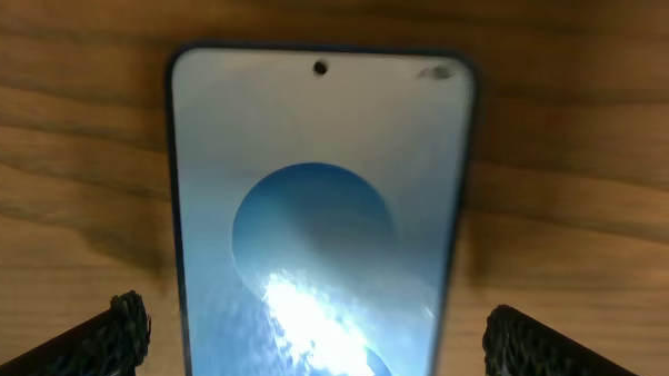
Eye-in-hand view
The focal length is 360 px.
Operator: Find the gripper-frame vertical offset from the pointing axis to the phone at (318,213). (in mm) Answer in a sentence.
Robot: Seen from the wrist camera, the phone at (318,213) sits off the gripper axis vertically, at 28mm up.
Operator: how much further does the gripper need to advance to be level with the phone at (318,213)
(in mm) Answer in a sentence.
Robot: The approach-axis offset between the TCP and the phone at (318,213) is 13mm.
